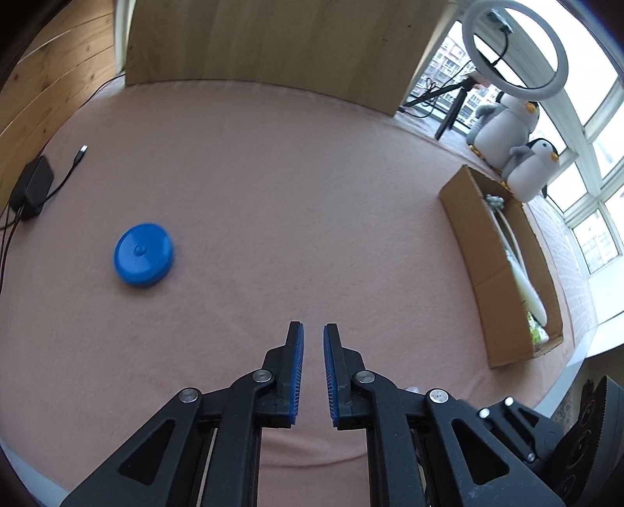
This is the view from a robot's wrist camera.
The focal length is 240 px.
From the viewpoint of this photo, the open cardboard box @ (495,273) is 8.2 inches away.
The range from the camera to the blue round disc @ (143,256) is 5.6 inches.
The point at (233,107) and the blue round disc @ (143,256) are 9.9 inches apart.
